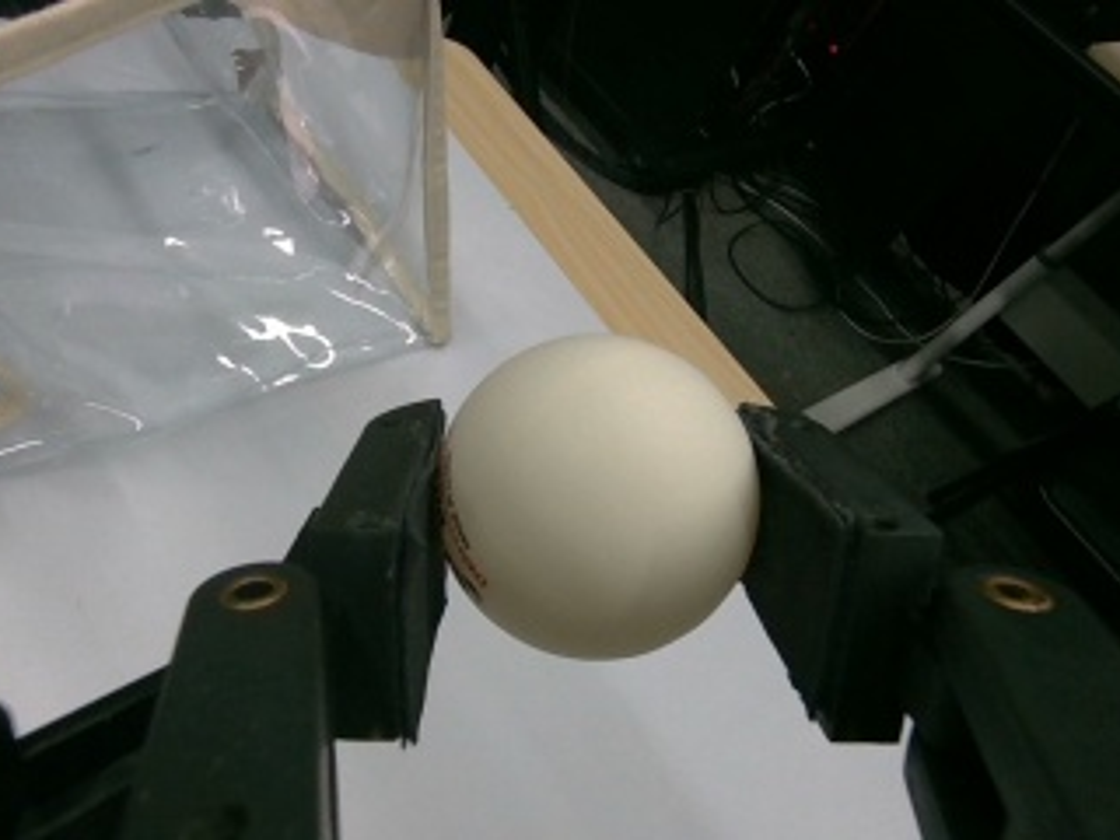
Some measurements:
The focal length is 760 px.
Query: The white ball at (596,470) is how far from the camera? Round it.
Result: 3 inches
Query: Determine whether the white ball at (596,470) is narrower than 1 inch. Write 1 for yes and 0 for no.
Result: 0
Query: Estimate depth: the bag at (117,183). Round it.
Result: 15 inches
